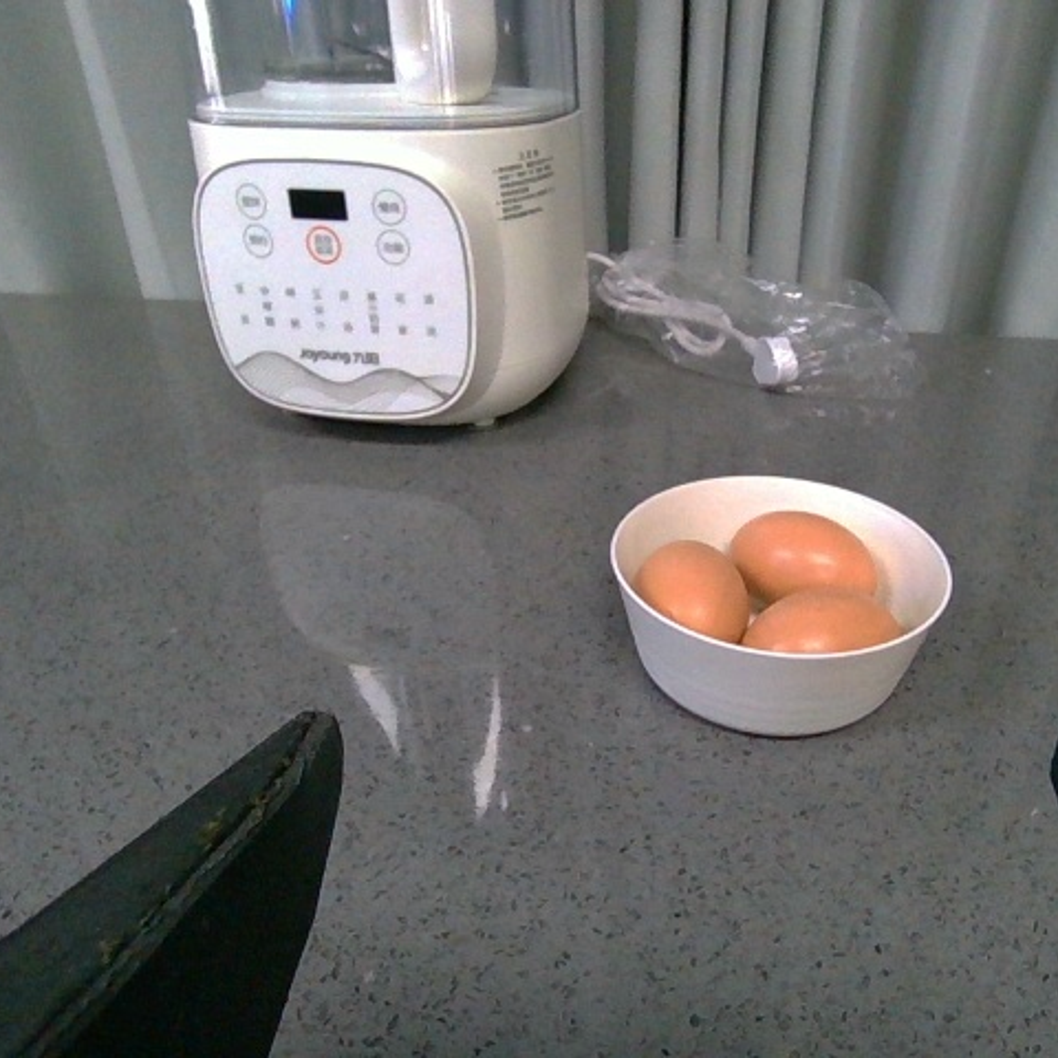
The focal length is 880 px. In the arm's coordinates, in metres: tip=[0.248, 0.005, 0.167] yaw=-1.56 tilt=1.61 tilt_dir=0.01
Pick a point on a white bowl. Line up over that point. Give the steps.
White bowl: pixel (743, 688)
Spot straight below the gripper: below the image
Offset right in the image ~ 0.032 m
Offset up in the image ~ 0.149 m
Image right, in the arm's axes = (cos(yaw), sin(yaw)) = (cos(-1.56), sin(-1.56)) = (0.011, -1.000)
Image up, in the arm's axes = (-sin(yaw), cos(yaw)) = (1.000, 0.011)
Move = offset right * image right + offset up * image up = 0.032 * (0.011, -1.000) + 0.149 * (1.000, 0.011) = (0.149, -0.030) m
Goal = tip + move = (0.248, 0.005) + (0.149, -0.030) = (0.397, -0.025) m
Distance to move = sqrt(0.149**2 + (-0.030)**2) = 0.152 m
Lined up before the move (within 0.02 m)? 0.152 >= 0.02, so no
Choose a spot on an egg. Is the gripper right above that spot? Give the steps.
Egg: pixel (688, 583)
Spot straight below the gripper: below the image
Offset right in the image ~ 0.016 m
Offset up in the image ~ 0.188 m
Image right, in the arm's axes = (cos(yaw), sin(yaw)) = (cos(-1.56), sin(-1.56)) = (0.011, -1.000)
Image up, in the arm's axes = (-sin(yaw), cos(yaw)) = (1.000, 0.011)
Move = offset right * image right + offset up * image up = 0.016 * (0.011, -1.000) + 0.188 * (1.000, 0.011) = (0.188, -0.014) m
Goal = tip + move = (0.248, 0.005) + (0.188, -0.014) = (0.436, -0.009) m
Distance to move = sqrt(0.188**2 + (-0.014)**2) = 0.189 m
Lined up (within 0.02 m)? 0.189 >= 0.02, so no
